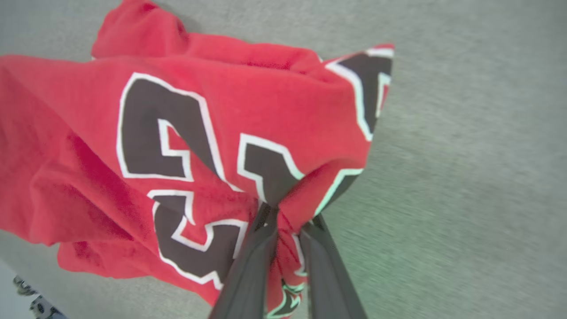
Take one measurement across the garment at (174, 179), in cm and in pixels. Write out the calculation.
Actual size ~ 14.5 cm
Endpoints: (157, 278), (201, 34)
Size in pixels = sqrt((201 - 157)**2 + (278 - 34)**2) = 248 px
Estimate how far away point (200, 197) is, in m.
0.092
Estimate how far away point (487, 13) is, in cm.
11.8
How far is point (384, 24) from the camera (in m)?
0.124
